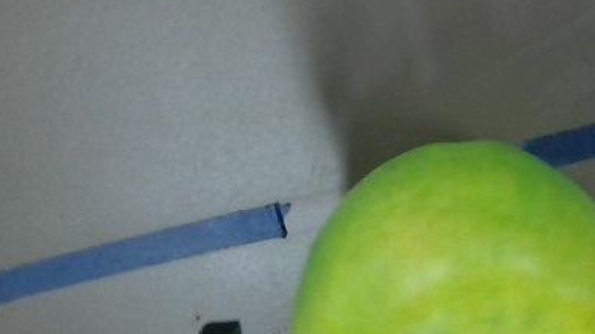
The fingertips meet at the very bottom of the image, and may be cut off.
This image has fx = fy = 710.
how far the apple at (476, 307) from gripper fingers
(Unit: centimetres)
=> 3.0 cm.
